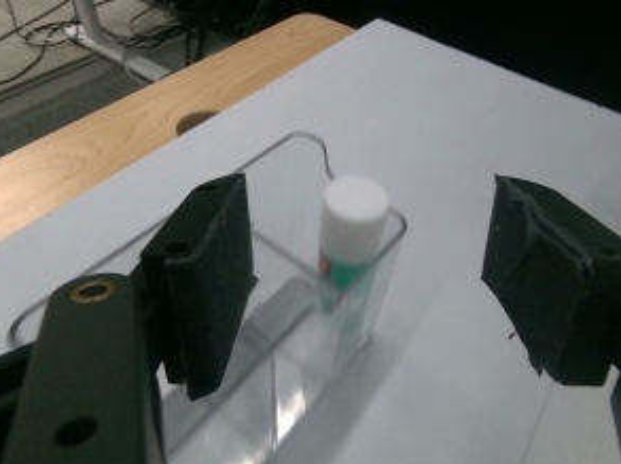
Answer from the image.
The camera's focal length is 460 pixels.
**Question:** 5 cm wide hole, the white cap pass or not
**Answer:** Yes

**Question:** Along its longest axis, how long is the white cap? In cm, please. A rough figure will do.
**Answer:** 4 cm

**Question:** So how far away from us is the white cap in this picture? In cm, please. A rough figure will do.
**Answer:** 18 cm

